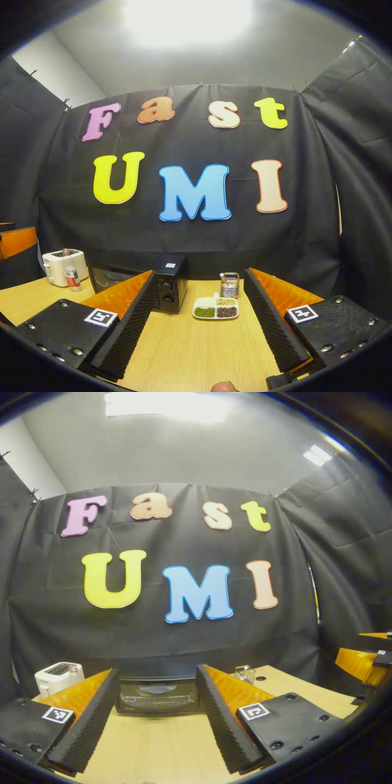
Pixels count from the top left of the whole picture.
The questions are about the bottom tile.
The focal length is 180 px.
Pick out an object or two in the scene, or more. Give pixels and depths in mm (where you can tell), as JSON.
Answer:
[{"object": "wooden counter", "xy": [157, 746]}, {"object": "small wire rack", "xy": [242, 673]}, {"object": "white toaster", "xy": [59, 676], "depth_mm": 402}, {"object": "black oven", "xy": [157, 694], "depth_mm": 448}]

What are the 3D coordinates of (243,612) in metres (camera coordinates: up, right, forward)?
(-0.157, 0.281, 0.979)

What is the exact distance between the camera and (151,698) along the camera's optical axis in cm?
45.6

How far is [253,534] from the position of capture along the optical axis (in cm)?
114.1

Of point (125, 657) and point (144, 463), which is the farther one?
point (144, 463)

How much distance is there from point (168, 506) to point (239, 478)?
1.740 meters

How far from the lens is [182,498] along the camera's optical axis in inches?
41.91

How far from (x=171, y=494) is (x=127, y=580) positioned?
0.754m

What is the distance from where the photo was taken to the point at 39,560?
716mm

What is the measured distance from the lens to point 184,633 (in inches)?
34.36

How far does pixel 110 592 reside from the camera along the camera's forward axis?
804 millimetres

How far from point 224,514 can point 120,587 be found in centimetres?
89.5

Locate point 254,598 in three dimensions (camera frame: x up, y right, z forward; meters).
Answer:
(-0.066, 0.363, 1.019)

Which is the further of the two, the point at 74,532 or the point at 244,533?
the point at 244,533

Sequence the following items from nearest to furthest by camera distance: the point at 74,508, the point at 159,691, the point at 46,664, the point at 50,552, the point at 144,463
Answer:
the point at 159,691
the point at 46,664
the point at 50,552
the point at 74,508
the point at 144,463

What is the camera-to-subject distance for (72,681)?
1.378ft

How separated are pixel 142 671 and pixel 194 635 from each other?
1.147ft

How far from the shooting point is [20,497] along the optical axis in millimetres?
593
